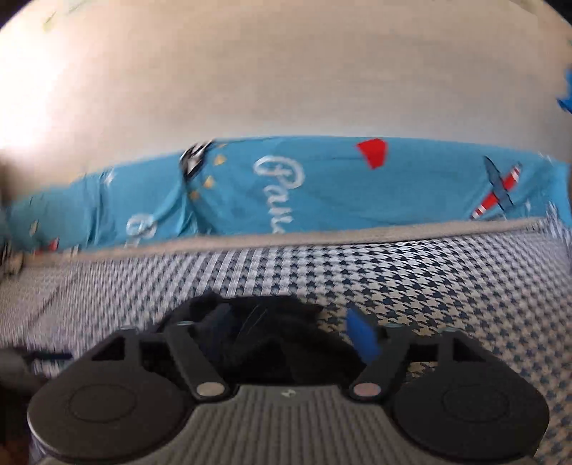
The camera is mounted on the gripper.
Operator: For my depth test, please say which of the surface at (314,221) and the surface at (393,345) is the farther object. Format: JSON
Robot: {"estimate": "surface at (314,221)"}
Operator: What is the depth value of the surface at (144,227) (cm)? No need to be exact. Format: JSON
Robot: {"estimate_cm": 49}
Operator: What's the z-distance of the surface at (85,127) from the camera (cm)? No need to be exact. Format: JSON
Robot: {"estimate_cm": 48}
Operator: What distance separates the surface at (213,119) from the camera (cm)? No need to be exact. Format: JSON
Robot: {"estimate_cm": 50}
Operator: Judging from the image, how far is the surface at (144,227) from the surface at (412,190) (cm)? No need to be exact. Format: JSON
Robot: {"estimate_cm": 53}
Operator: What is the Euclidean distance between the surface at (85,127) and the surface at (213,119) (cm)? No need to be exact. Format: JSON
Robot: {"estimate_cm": 35}
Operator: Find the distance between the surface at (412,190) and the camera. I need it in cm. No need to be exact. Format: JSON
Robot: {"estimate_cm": 45}
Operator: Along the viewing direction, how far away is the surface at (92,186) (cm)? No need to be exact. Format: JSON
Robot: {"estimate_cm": 47}
